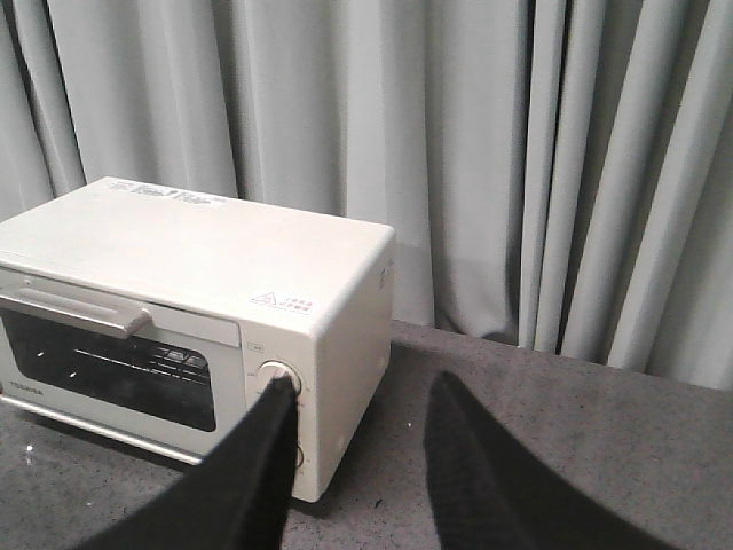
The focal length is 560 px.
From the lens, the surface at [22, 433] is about 0.569m away.
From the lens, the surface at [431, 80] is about 0.672m away.
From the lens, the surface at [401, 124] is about 0.664m away.
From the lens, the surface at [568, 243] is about 0.688m away.
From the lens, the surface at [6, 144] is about 0.882m away.
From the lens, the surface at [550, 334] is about 0.736m away.
